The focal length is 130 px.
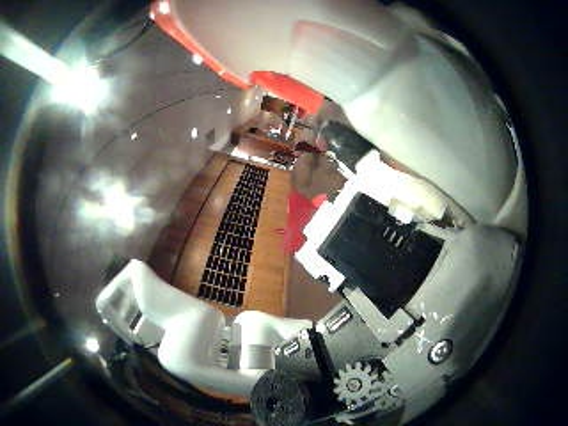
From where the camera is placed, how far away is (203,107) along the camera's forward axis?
2.154 m

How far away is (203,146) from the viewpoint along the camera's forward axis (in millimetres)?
2839

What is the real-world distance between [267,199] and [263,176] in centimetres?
82.9

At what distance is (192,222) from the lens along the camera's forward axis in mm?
2543

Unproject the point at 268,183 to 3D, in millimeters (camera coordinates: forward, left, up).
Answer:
(3815, 410, 760)

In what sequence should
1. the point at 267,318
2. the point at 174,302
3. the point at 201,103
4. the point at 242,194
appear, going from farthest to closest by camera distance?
the point at 242,194 → the point at 201,103 → the point at 267,318 → the point at 174,302

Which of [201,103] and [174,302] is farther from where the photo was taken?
[201,103]

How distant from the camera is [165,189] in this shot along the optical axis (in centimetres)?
207.7

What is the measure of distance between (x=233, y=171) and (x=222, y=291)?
3057 mm

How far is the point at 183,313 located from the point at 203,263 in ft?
8.756

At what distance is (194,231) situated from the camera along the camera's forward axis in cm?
250.2

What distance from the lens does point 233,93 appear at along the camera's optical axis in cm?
286.4

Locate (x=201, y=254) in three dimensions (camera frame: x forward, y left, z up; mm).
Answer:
(2335, 1605, -873)

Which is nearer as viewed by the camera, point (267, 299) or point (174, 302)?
point (174, 302)

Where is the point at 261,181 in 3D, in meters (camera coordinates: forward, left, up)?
(3.784, 0.610, 0.808)

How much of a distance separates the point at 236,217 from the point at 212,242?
78.6 cm

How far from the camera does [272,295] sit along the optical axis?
2.357 meters

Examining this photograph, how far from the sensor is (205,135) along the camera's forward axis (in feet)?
8.952

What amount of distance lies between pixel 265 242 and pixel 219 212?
125.8cm

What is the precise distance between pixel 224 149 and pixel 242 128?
1202mm

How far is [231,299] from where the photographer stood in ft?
6.918

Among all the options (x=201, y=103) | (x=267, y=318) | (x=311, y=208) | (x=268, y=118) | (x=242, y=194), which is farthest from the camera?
(x=268, y=118)
